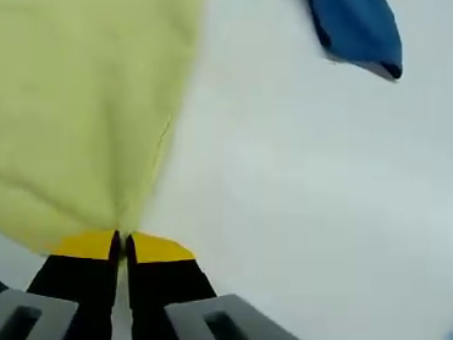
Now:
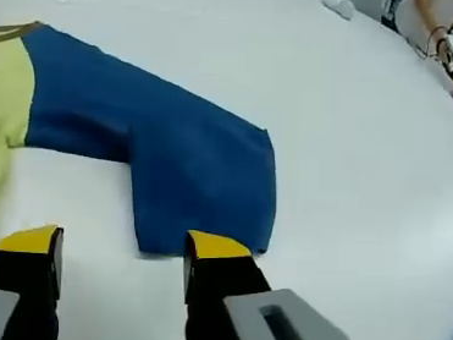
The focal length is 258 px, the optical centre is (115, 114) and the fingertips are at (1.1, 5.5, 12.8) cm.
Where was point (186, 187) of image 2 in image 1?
[349, 11]
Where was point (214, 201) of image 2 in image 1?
[367, 26]
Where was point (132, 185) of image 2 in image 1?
[310, 5]
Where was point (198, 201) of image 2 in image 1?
[359, 25]
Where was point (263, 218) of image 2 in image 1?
[396, 47]
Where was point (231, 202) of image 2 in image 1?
[377, 30]
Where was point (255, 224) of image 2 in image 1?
[394, 50]
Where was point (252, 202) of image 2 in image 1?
[388, 33]
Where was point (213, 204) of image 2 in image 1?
[368, 29]
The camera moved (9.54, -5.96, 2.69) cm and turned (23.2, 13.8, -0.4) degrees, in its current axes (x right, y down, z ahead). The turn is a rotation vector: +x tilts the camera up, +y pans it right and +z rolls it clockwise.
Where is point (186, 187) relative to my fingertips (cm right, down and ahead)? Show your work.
In image 1: (349, 11)
Lens distortion: too large to triangulate
Estimated depth ≈ 15.3 cm
Right of the camera ≈ 4.4 cm
Down from the camera ≈ 4.6 cm
Offset = (right, down, depth) - fingertips = (4.4, 4.6, 15.3) - (1.1, 5.5, 12.8) = (3.3, -0.9, 2.5) cm
Would the fingertips close on that exact spot? no
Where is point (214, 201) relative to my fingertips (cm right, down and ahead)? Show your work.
In image 1: (367, 26)
Lens distortion: too large to triangulate
Estimated depth ≈ 14.6 cm
Right of the camera ≈ 6.1 cm
Down from the camera ≈ 5.4 cm
Offset = (right, down, depth) - fingertips = (6.1, 5.4, 14.6) - (1.1, 5.5, 12.8) = (5.0, -0.1, 1.8) cm
Would the fingertips close on that exact spot? no
